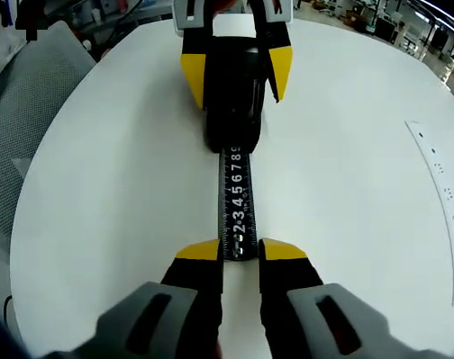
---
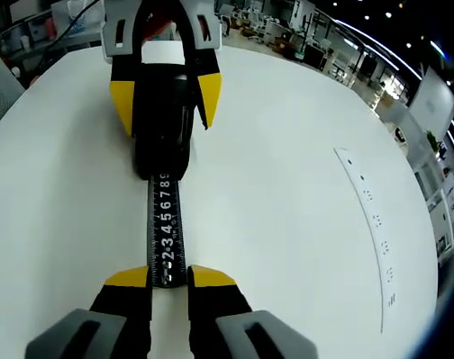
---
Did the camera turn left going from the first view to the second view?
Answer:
no
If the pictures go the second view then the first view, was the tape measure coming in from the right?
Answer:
no
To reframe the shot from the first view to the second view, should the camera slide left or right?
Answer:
right
